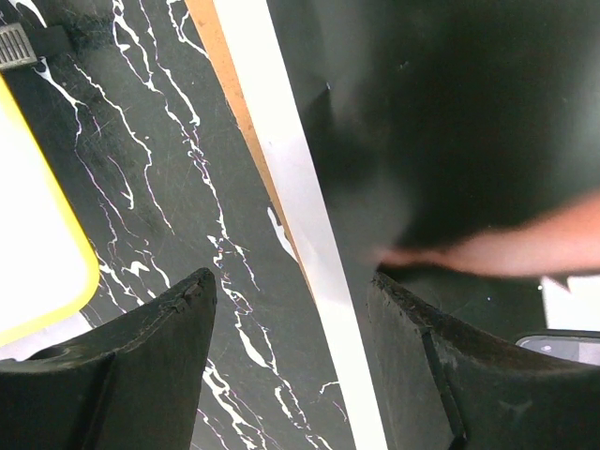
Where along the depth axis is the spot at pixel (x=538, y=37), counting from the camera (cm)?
approximately 9.2 centimetres
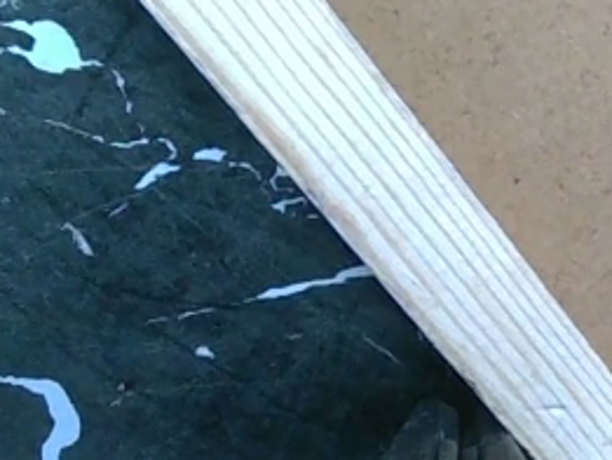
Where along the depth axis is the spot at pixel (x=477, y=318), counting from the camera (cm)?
approximately 12.8 centimetres
